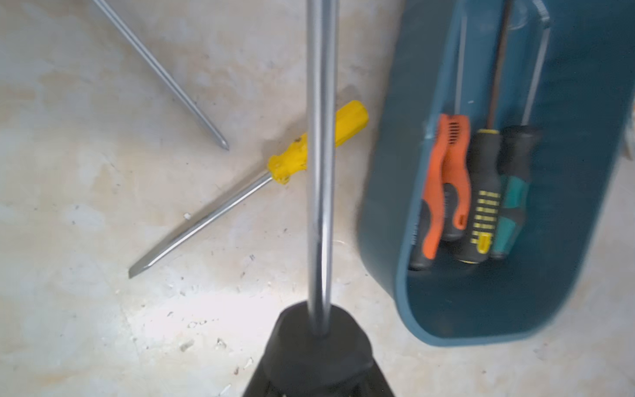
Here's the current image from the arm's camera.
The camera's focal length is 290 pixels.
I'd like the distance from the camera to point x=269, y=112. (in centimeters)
Around 16.9 cm
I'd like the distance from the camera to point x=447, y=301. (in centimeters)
Around 21.7 cm
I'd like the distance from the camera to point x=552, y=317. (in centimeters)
Around 21.0 cm
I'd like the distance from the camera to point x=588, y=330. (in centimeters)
Around 37.4 cm
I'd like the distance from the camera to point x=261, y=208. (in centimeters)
Around 17.9 cm
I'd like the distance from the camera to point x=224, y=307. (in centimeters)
Around 18.1 cm
